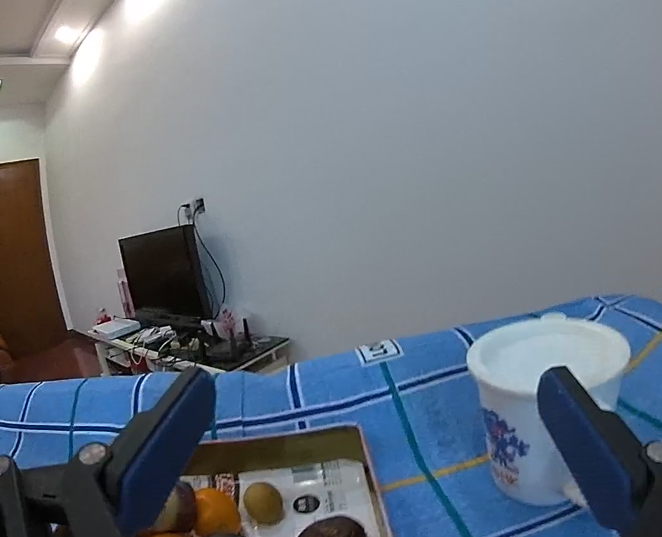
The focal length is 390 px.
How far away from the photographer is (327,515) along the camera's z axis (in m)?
0.221

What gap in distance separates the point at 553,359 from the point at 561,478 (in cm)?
7.2

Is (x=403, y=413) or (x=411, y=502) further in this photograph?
(x=403, y=413)

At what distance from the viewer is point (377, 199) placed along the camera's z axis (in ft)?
4.120

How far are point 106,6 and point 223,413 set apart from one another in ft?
11.153

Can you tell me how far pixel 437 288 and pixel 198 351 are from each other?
3.263ft

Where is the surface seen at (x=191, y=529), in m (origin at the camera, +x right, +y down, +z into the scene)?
(-0.088, 0.155, 0.186)

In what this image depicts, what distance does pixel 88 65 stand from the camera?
8.216 ft

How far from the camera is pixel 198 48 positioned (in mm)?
1638

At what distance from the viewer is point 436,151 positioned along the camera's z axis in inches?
43.46

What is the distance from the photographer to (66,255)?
11.075ft

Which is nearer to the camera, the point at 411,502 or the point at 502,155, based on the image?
the point at 411,502

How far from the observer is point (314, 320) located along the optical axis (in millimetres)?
1530

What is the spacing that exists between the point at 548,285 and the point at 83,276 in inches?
142.65

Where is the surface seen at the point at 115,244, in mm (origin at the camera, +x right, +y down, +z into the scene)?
(-1566, -163, 2519)

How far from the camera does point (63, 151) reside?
3.025m

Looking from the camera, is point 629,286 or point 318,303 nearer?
point 629,286
